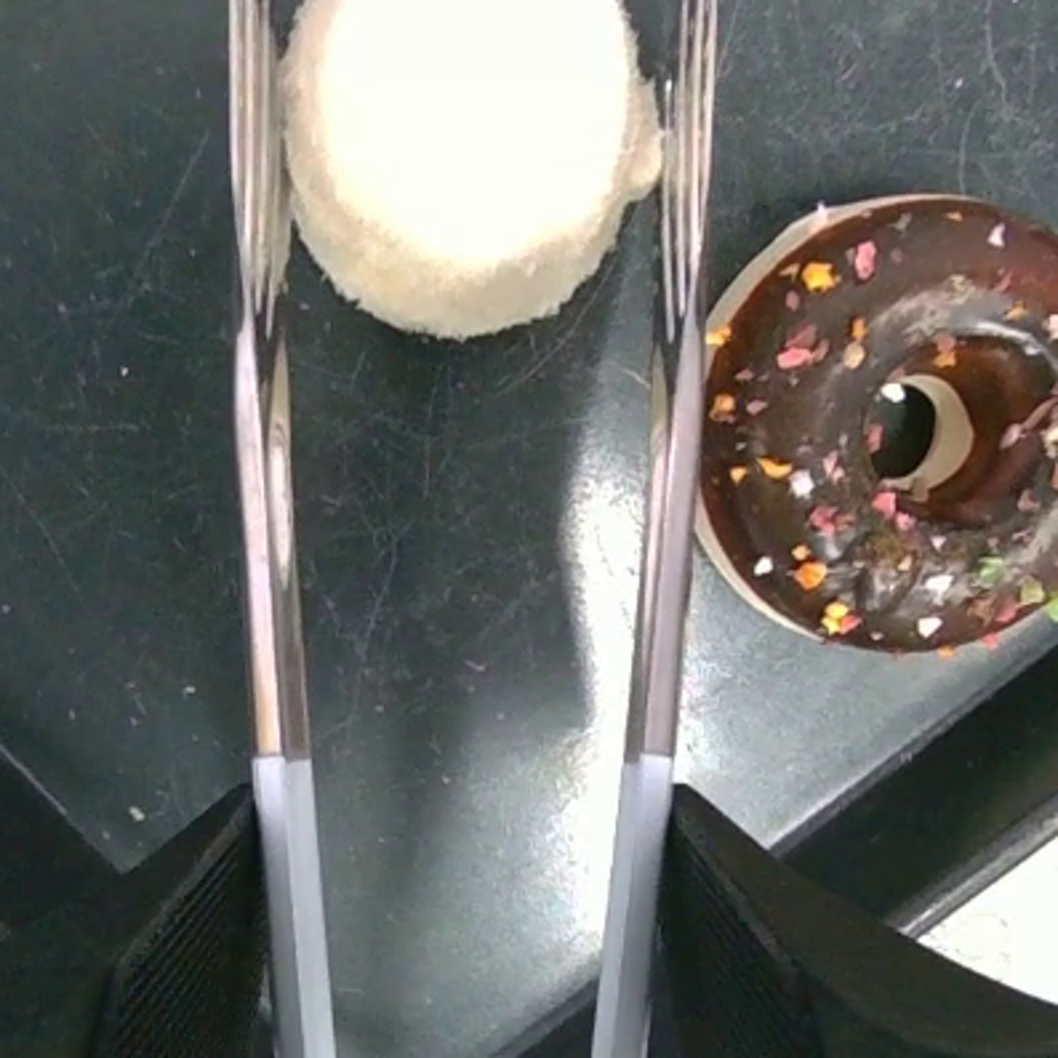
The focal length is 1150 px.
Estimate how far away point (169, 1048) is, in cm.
6.7
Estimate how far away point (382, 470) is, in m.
0.188
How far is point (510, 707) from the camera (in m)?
0.199
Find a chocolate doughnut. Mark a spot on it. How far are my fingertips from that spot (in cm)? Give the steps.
Where the fingertips would meet: at (471, 797), depth ≈ 14.9 cm
Chocolate doughnut: at (934, 427), depth ≈ 18.0 cm
Ahead = object depth - fingertip depth = 18.0 - 14.9 = 3.1 cm
Right of the fingertips ≈ 7.2 cm
Down from the fingertips ≈ -5.4 cm
Total distance = sqrt(ahead^2 + right^2 + down^2) = sqrt(3.1^2 + 7.2^2 + (-5.4)^2) = 9.5 cm
